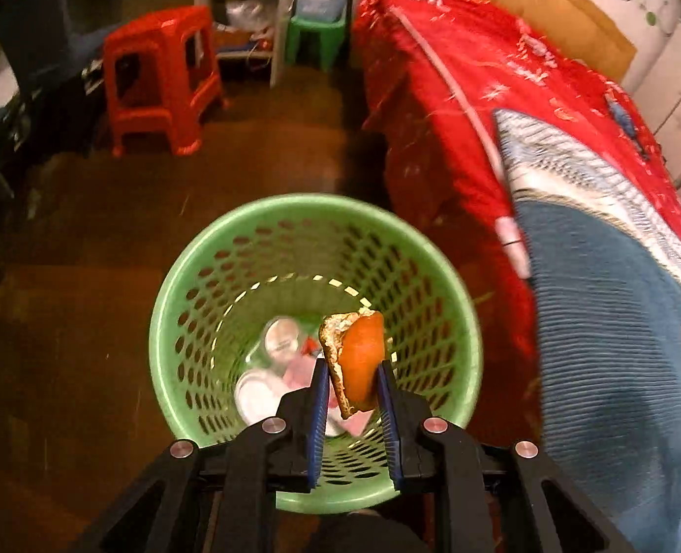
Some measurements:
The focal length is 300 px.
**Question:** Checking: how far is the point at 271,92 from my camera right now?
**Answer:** About 108.6cm from the camera.

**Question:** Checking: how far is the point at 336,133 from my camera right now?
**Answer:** About 100.8cm from the camera.

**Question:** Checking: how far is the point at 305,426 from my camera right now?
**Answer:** About 7.9cm from the camera.

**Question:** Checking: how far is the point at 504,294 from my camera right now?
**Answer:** About 22.0cm from the camera.

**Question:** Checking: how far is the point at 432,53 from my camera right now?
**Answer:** About 43.0cm from the camera.

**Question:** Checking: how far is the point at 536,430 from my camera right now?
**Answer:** About 15.7cm from the camera.

